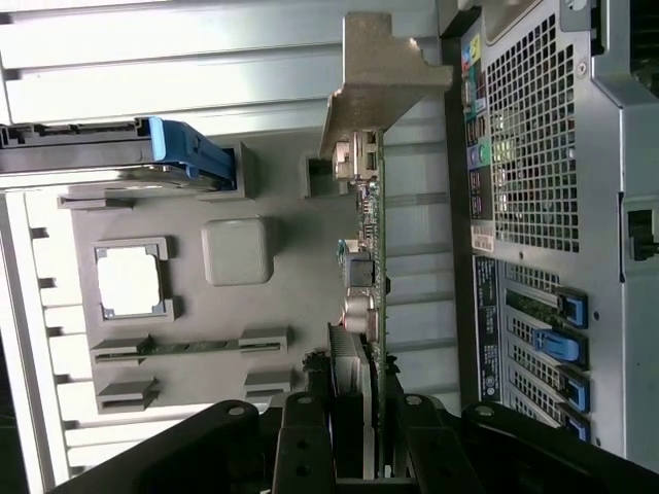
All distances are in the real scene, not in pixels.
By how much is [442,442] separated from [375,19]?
93 mm

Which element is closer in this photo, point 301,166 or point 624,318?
point 624,318

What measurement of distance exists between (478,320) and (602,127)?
0.609 feet

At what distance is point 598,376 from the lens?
7.00 inches

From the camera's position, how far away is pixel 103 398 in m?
0.301

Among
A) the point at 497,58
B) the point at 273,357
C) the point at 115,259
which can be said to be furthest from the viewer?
the point at 273,357

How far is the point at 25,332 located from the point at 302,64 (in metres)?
0.307

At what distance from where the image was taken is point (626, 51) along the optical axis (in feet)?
0.540

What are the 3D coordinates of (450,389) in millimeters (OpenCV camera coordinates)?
(101, 114, 336)

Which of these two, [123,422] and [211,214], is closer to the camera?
[211,214]

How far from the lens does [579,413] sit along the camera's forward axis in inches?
7.59

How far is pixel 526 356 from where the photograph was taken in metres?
0.281

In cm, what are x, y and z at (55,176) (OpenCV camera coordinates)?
(-11.1, -3.1, 16.3)

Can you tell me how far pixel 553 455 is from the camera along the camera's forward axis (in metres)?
0.083

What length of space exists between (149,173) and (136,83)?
18.0 cm

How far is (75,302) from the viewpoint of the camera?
12.72 inches

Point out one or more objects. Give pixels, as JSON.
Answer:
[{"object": "gpu", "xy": [370, 257]}]

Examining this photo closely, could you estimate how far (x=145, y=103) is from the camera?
12.16 inches
